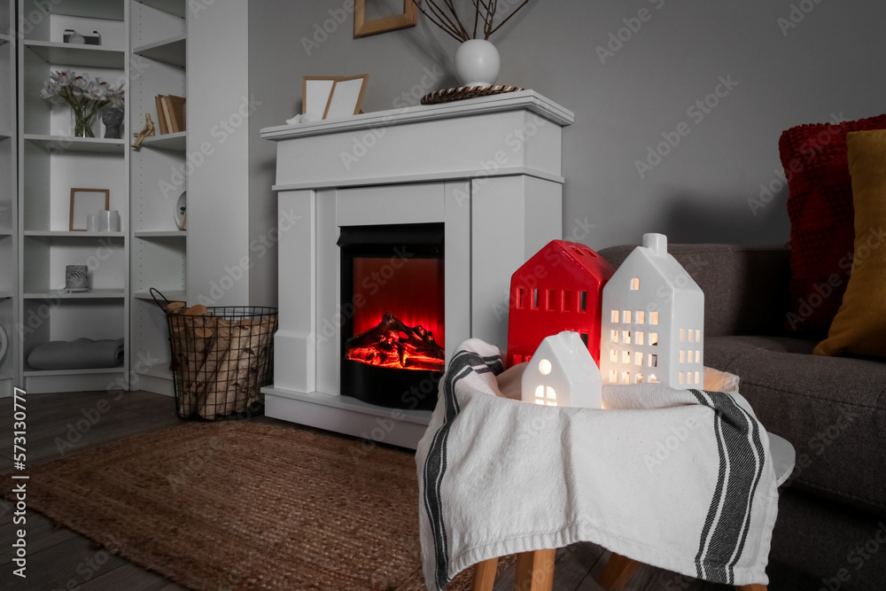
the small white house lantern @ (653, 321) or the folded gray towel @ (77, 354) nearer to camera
The small white house lantern
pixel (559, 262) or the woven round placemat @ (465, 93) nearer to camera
Pixel (559, 262)
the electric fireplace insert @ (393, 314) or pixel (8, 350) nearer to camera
The electric fireplace insert @ (393, 314)
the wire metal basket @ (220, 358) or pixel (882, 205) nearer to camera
Pixel (882, 205)
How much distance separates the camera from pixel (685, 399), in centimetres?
~116.5 centimetres
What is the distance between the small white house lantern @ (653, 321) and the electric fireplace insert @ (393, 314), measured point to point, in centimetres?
~136.5 centimetres
